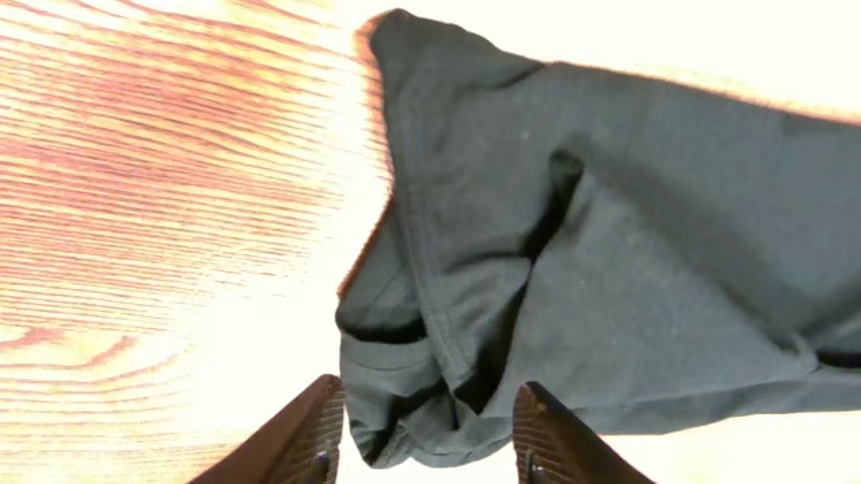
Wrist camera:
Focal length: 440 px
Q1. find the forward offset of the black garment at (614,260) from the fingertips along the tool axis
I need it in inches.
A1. 5.0 inches

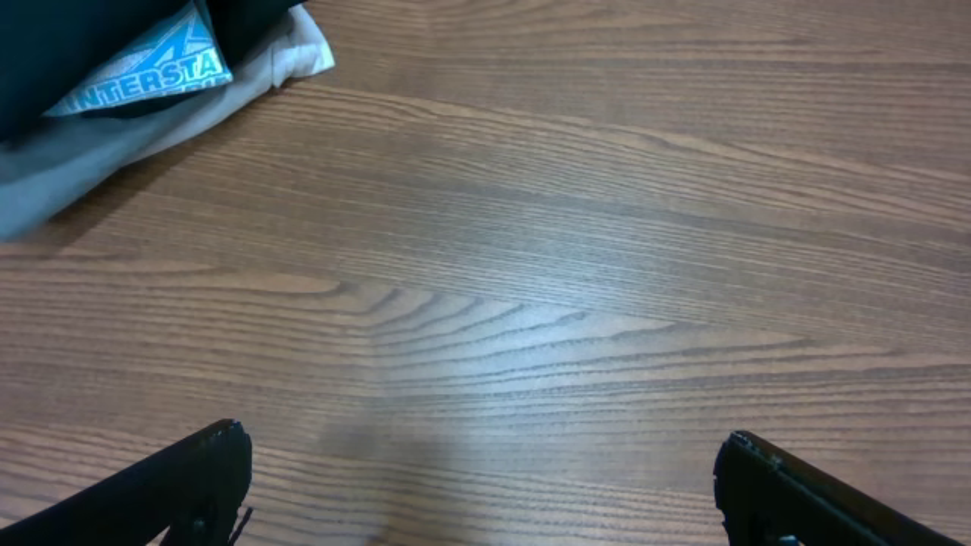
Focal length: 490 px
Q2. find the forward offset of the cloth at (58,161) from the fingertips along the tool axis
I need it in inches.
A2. 9.1 inches

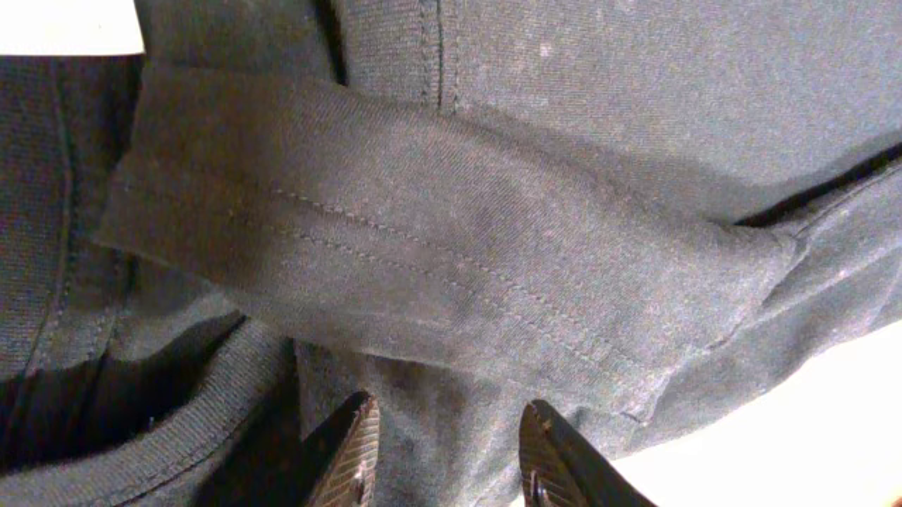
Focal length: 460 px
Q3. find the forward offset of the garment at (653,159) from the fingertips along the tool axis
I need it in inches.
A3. 2.6 inches

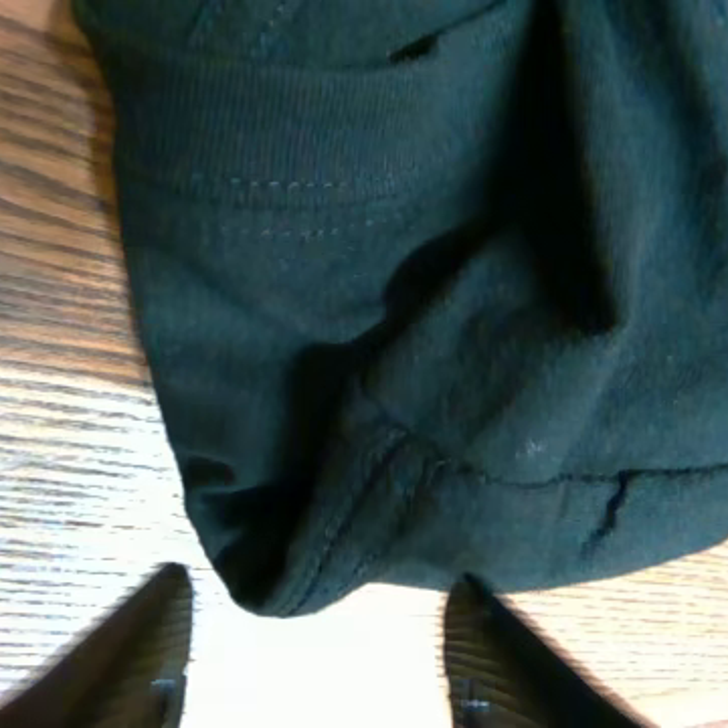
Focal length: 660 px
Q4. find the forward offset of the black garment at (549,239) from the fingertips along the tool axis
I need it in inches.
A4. 1.6 inches

